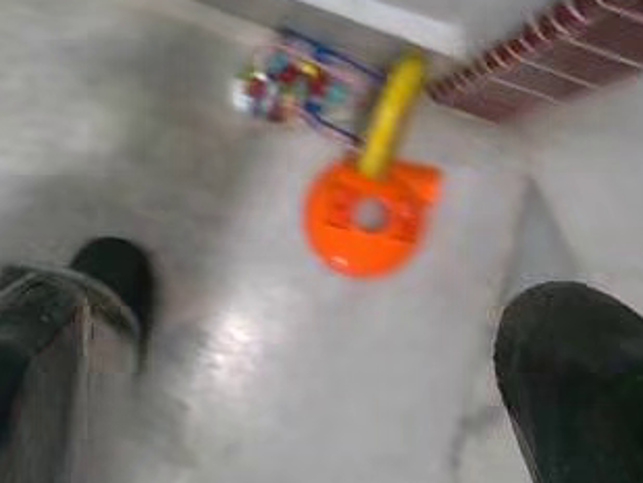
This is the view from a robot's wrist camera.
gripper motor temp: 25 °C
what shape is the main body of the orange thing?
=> Round, like a disc
Please tell me the depth of the orange toy @ <371, 209> as seen from the camera.
=> It's about 62.2 centimetres away.
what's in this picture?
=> A blurry view of a grey floor with a round orange object with a yellow handle-like part, a small multicoloured bundle near it, and dark gripper fingers at the edges.
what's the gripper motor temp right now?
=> 25 °C
